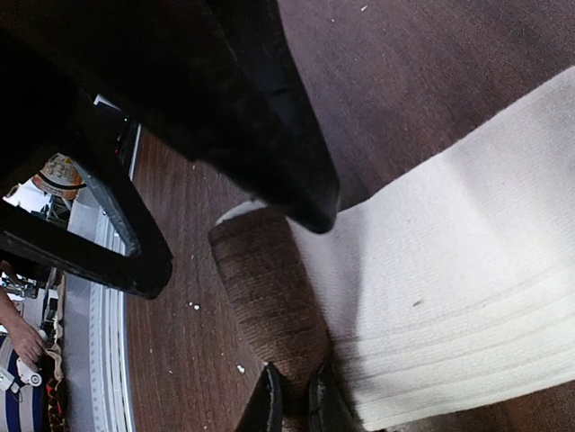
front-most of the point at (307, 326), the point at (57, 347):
the point at (307, 326)
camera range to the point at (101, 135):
9.3 cm
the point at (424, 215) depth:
9.1 cm
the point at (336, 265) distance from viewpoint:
10.8 cm
